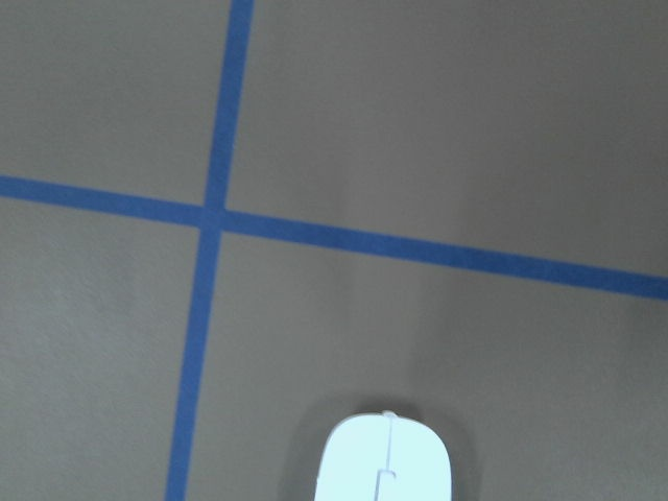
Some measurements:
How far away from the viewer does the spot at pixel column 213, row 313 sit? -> It's 21.0 cm away.
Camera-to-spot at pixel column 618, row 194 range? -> It's roughly 19.8 cm from the lens.
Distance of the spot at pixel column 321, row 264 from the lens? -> It's roughly 20.5 cm from the lens.
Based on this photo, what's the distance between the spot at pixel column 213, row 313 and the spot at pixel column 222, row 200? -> Close to 4.9 cm.
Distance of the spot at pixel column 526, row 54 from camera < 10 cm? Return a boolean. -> false
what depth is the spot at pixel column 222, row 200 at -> 20.7 cm, roughly.
